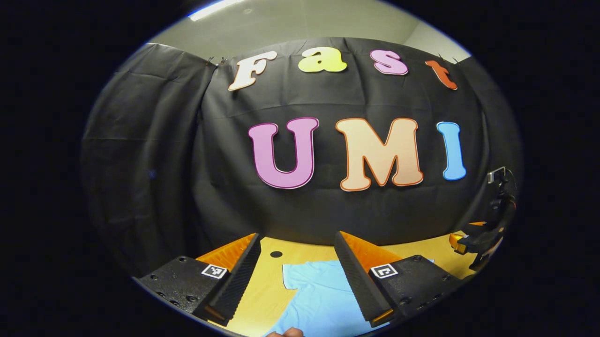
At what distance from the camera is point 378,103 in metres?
0.46

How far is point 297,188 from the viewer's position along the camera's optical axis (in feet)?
1.86

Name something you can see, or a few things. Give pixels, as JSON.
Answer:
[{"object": "shirt", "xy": [318, 295]}]

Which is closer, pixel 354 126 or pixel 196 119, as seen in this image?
pixel 354 126

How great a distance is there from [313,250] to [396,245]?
36.6 cm

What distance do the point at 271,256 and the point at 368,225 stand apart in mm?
420

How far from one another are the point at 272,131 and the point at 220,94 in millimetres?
498

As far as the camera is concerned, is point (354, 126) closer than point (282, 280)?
No

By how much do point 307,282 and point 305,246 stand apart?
9.68 inches

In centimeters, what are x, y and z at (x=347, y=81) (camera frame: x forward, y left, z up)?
(48.9, -20.0, 42.9)

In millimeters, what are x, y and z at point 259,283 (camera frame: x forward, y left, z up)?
(350, 131, -416)

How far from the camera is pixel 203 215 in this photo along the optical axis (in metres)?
0.70

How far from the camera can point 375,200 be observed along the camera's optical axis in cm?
49.0

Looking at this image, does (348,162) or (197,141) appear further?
(197,141)

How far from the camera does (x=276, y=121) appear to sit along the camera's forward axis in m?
0.58

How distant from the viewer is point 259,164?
1.979 feet

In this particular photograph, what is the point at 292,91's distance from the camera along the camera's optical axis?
55.3 centimetres

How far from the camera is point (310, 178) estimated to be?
0.55 metres
